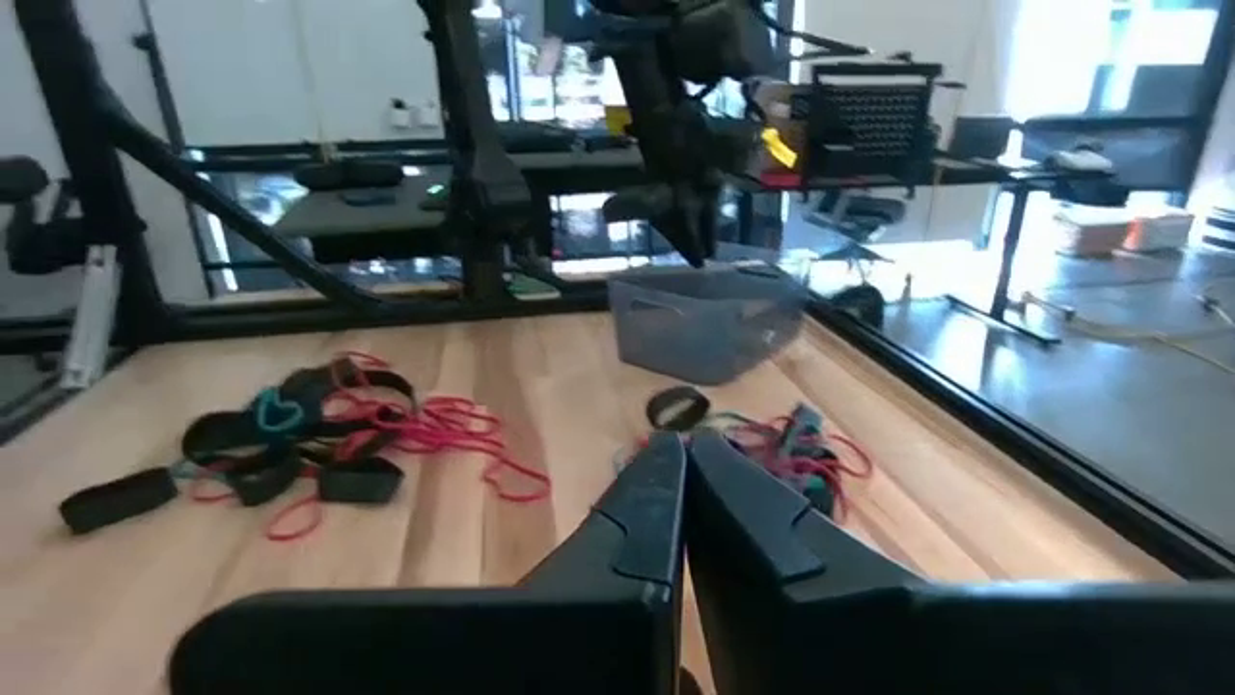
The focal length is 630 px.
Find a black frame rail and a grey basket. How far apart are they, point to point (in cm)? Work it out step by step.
Black frame rail: pixel (101, 134), depth ≈ 57.3 cm
Grey basket: pixel (705, 321), depth ≈ 52.8 cm
Gap across the image ≈ 58.0 cm
Depth gap = 57.3 - 52.8 = 4.5 cm
Distance = √(gap across the image² + depth gap²) = √(58.0² + 4.5²) = 58.2 cm
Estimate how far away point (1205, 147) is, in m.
4.25
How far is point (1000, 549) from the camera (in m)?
0.35
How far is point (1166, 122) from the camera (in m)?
4.13
